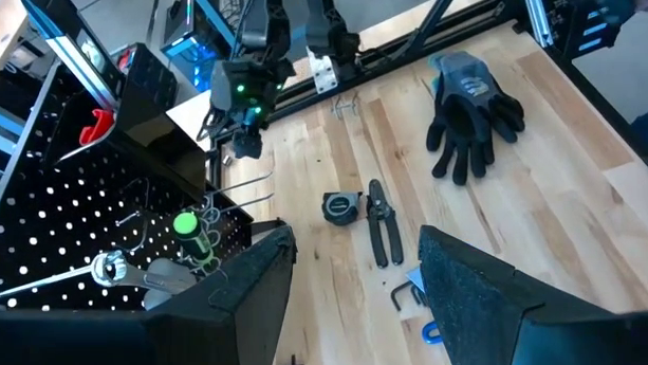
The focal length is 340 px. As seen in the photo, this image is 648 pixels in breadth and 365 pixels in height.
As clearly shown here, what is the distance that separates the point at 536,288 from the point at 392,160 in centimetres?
59.4

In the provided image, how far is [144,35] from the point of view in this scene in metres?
3.313

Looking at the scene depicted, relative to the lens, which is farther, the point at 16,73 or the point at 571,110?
the point at 16,73

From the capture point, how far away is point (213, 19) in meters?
1.877

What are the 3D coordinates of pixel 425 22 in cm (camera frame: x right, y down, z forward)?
(20.5, -32.2, 68.4)

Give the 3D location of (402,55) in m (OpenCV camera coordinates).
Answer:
(0.170, -0.276, 0.739)

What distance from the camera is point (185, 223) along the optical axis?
33.0 cm

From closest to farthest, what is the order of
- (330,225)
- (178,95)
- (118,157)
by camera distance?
(118,157), (330,225), (178,95)

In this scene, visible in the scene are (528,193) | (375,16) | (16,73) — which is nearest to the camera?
(528,193)

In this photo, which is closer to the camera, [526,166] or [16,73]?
[526,166]

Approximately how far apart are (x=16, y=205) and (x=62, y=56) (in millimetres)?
125

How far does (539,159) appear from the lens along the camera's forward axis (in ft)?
1.784

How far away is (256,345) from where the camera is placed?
6.9 cm

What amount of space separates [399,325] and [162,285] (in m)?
0.372

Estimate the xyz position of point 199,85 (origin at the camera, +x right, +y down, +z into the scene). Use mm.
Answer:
(-839, -655, 2306)

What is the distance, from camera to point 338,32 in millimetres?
680

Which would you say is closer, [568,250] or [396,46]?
[568,250]

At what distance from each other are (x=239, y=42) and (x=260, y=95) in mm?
98

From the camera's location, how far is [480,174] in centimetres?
55.5

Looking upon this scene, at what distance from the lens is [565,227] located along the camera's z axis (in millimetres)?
483

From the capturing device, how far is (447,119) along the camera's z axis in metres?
0.616

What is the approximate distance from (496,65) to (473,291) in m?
0.711

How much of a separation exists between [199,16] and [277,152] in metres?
1.618
